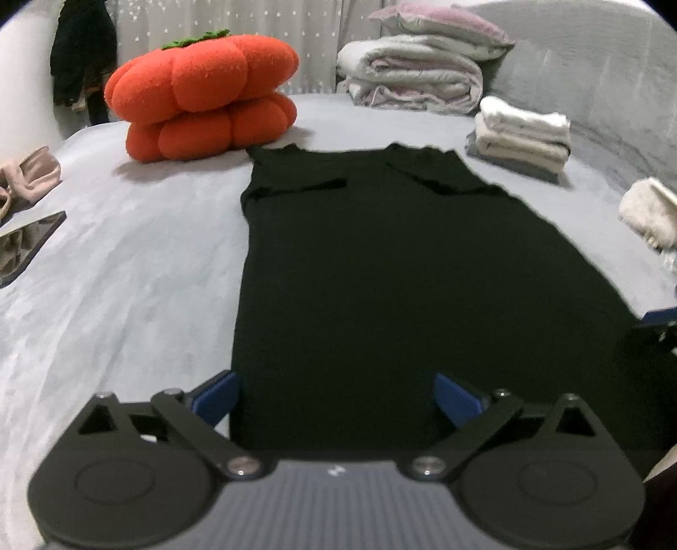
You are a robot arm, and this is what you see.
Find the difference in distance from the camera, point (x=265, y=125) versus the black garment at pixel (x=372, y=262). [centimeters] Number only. 26.5
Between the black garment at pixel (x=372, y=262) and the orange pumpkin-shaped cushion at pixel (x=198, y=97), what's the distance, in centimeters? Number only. 39.0
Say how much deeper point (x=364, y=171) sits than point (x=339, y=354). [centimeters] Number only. 24.4
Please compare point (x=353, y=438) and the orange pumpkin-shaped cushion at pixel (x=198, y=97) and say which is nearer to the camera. point (x=353, y=438)
